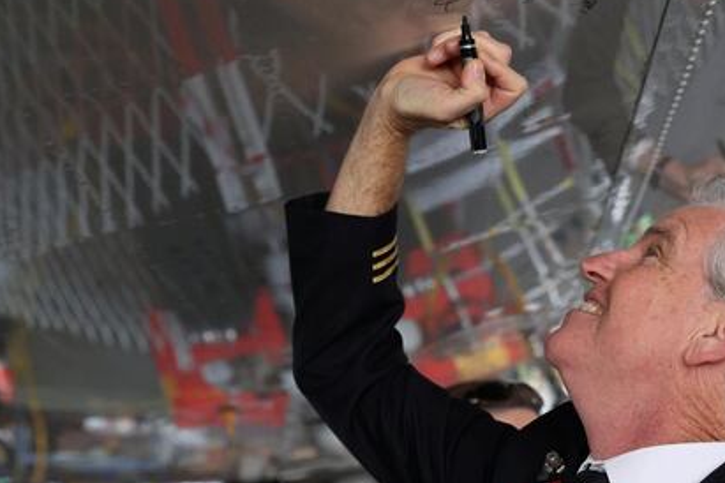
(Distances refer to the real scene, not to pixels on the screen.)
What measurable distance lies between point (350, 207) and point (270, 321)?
3.74m

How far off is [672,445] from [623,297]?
22 cm

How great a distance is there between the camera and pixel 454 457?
2.57m

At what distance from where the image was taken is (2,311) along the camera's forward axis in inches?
210

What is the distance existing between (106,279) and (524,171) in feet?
4.33

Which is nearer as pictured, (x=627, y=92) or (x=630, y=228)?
(x=627, y=92)

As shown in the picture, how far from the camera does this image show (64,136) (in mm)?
3549

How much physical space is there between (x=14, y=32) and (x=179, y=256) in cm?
187

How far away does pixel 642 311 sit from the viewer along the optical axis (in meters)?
2.25

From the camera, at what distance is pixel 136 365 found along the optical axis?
655cm

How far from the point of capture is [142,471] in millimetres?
11015

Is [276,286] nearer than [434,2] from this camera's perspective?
No

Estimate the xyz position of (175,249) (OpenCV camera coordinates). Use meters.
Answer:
(-0.55, 0.02, 4.68)

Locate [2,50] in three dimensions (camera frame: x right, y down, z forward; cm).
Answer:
(-68, -36, 302)

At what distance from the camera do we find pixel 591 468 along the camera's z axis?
228 centimetres

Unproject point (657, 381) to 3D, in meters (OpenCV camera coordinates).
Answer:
(0.42, 0.20, 2.23)

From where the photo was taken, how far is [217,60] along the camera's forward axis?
322 cm

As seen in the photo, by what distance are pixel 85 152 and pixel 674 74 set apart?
142 centimetres

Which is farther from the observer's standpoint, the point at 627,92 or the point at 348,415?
the point at 627,92

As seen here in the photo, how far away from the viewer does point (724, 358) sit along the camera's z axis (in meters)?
2.21

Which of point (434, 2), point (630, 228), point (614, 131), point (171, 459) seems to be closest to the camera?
point (434, 2)

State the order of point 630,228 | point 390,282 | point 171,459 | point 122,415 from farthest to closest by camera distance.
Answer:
point 171,459, point 122,415, point 630,228, point 390,282

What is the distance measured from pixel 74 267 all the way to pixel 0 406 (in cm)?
305
